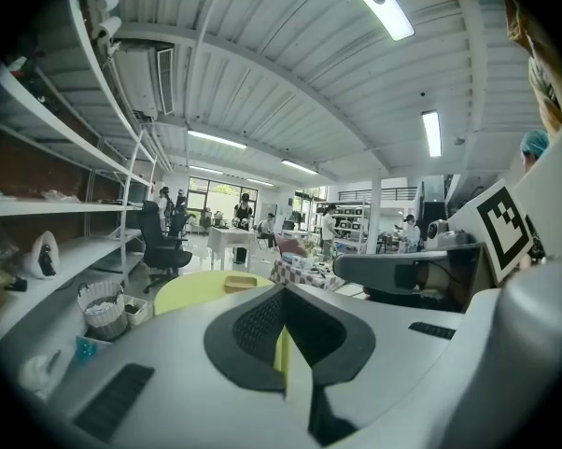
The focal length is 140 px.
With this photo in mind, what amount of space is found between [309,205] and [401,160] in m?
3.416

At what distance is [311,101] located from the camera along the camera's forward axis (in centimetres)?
152.1

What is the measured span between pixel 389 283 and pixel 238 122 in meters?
3.360

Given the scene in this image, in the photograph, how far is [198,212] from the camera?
17.324 ft

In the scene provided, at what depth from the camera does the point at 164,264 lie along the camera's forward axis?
1.415 meters

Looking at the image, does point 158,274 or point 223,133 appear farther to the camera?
point 223,133

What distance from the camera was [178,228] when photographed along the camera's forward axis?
7.770ft

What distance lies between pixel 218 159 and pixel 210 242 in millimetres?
3294

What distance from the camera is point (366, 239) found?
13.339ft

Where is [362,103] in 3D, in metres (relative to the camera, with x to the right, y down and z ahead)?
(1.239, -1.828, 1.515)

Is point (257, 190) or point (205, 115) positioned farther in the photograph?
point (257, 190)

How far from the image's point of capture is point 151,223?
147.7cm

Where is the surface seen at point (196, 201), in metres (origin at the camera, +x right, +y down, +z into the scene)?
(-3.436, -0.923, 5.179)

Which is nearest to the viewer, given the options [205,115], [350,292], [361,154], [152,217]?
[350,292]

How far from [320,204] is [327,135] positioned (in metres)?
2.821

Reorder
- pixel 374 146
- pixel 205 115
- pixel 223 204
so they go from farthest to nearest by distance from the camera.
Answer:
1. pixel 223 204
2. pixel 374 146
3. pixel 205 115

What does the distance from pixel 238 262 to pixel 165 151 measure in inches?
165.59

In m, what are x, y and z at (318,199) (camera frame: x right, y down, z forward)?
(1.501, -0.998, 5.403)

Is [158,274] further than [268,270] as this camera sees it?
No

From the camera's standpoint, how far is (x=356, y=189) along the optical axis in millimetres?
5351

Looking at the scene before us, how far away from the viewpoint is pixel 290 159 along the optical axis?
12.389ft

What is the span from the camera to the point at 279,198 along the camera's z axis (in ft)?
19.015

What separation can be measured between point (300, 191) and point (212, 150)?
347.1cm
